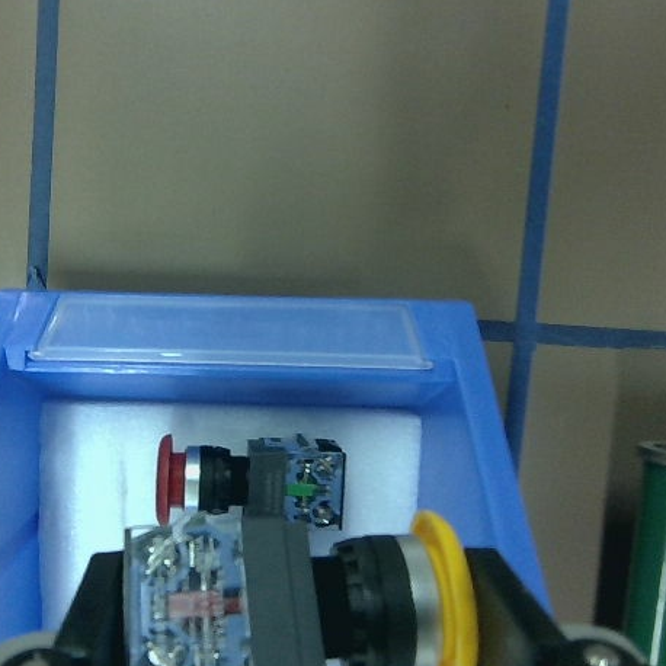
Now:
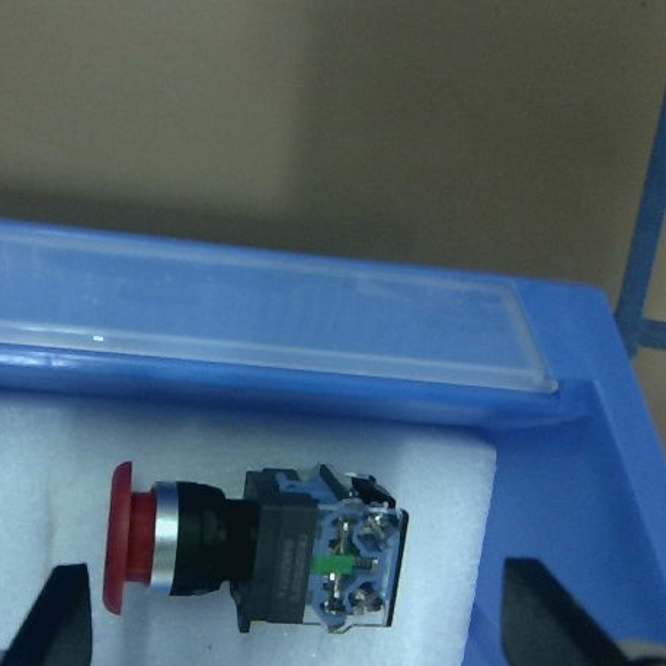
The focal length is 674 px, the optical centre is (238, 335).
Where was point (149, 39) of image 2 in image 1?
[122, 170]
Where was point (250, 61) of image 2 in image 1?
[182, 176]
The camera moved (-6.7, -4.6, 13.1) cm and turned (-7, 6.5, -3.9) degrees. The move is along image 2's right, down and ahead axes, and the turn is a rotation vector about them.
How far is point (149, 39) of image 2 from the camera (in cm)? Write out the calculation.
Same point in image 1: (122, 170)
Lens distortion: small
Without the rotation = (122, 170) rotated by (7, -6.5, 3.9) degrees = (50, 63)
Parallax in x = 50 - 149 = -99 px
Pixels from centre = 50 - 238 = -188 px
Depth = (focal length × move right - pixels from centre × move ahead) / parallax = (674 × (-6.7) - (-188) × 13.1) / (-99) = (-4515.8 - (-2462.8)) / (-99) = -2053 / (-99) = 20.7 cm
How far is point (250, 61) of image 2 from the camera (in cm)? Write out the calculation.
Same point in image 1: (182, 176)
Lens distortion: small
Without the rotation = (182, 176) rotated by (7, -6.5, 3.9) degrees = (115, 76)
Parallax in x = 115 - 250 = -135 px
Pixels from centre = 115 - 238 = -123 px
Depth = (focal length × move right - pixels from centre × move ahead) / parallax = (674 × (-6.7) - (-123) × 13.1) / (-135) = (-4515.8 - (-1611.3)) / (-135) = -2904.5 / (-135) = 21.5 cm
